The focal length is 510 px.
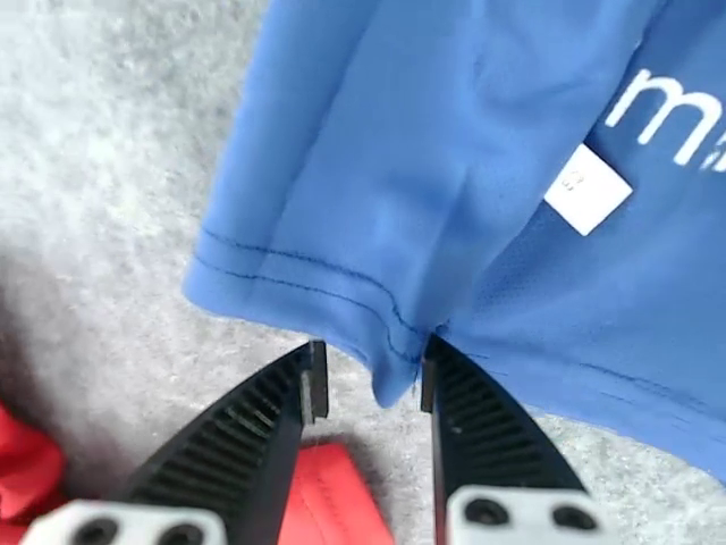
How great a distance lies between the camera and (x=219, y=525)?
0.244 ft

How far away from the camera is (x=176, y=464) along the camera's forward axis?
88 millimetres

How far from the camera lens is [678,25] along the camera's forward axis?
0.115m

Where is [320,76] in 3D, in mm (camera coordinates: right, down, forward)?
(-10, -48, 125)

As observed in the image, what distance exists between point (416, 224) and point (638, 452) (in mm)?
110

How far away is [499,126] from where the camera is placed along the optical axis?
125 mm

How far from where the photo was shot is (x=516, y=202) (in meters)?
0.130

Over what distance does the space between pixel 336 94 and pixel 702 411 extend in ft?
0.439

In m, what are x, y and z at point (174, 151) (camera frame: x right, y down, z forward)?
(-0.051, -0.033, 0.139)

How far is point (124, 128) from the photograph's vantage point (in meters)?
0.138

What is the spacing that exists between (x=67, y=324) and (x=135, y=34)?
0.295 ft

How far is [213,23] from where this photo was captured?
0.415 feet

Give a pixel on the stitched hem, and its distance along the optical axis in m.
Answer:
(391, 353), 0.142 m

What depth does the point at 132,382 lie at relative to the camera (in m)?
0.169

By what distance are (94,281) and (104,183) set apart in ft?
0.102
